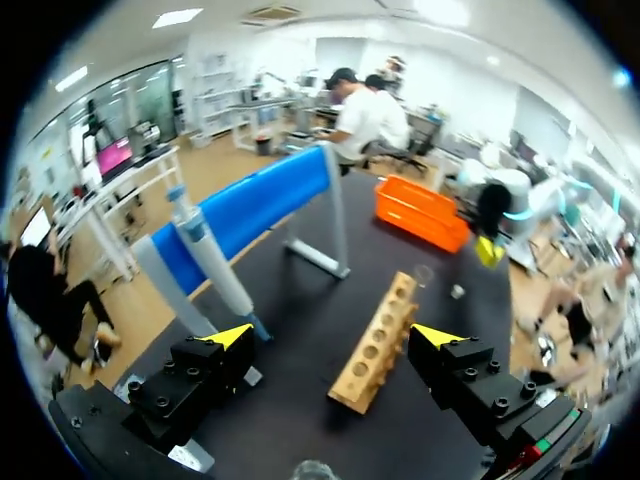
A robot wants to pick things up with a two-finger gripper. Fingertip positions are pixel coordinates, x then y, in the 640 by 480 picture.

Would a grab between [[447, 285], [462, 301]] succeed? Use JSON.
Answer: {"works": true}

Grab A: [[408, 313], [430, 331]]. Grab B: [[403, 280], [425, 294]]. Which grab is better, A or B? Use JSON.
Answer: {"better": "B", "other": "misses"}

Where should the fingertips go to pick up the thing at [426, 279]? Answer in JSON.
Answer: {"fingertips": [[402, 278], [426, 298]]}

